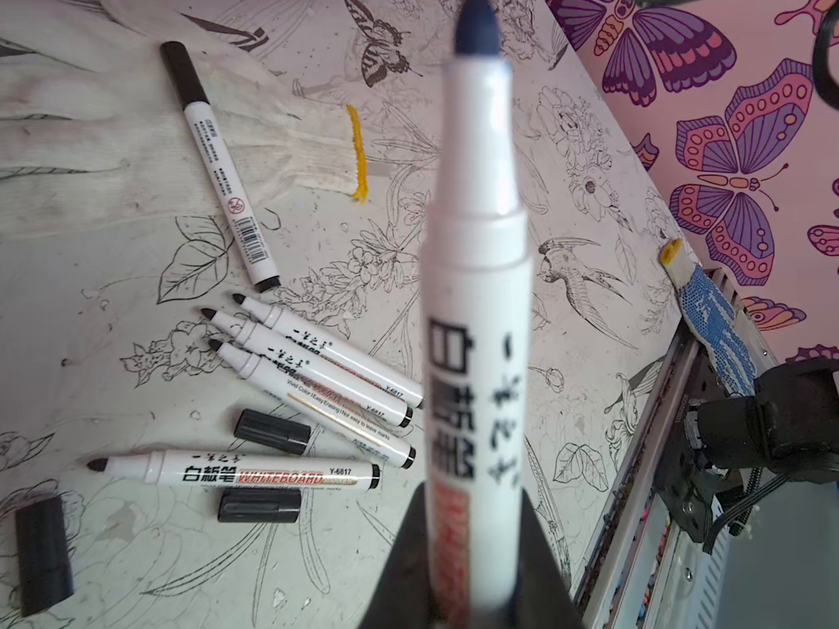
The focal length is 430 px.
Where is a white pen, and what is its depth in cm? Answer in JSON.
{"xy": [478, 268], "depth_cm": 4.7}
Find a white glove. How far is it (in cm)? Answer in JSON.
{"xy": [94, 78], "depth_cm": 21.9}
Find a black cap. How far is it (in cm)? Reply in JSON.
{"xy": [47, 585], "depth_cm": 15.2}
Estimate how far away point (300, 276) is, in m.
0.260
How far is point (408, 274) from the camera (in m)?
0.309
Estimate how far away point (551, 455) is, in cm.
33.7
